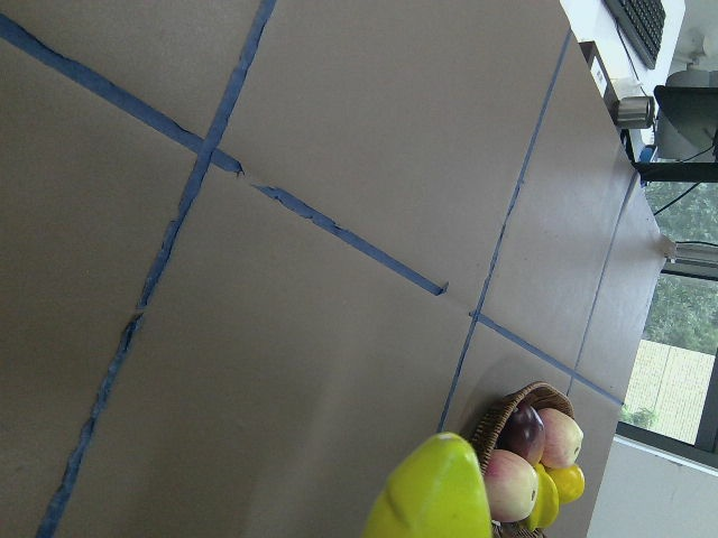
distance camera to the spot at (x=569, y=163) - 74.4 cm
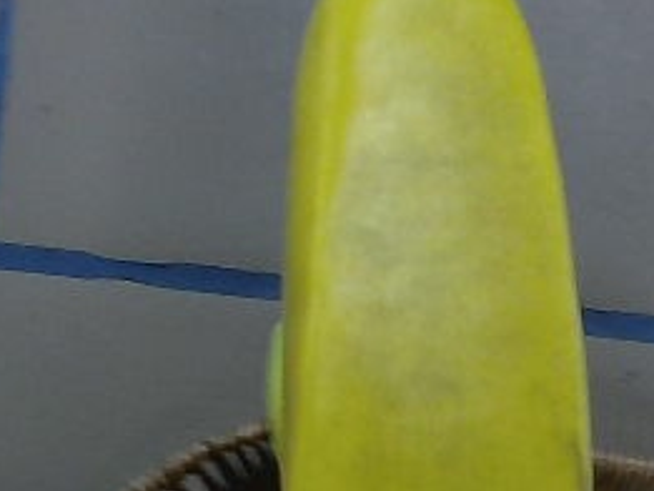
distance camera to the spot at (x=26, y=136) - 43.5 cm
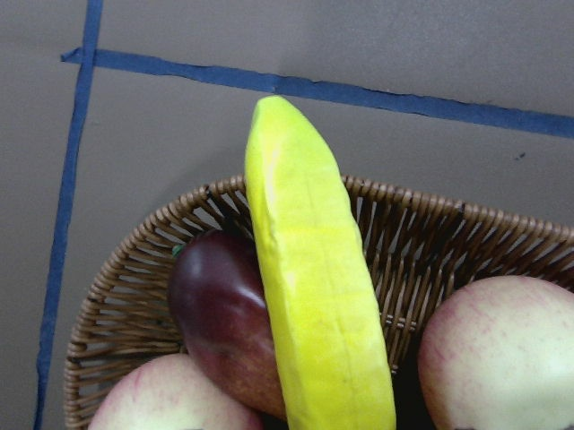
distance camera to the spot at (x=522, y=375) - 13.7 cm
